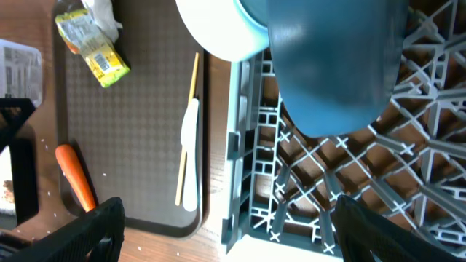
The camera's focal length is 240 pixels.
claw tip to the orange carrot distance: 446 mm
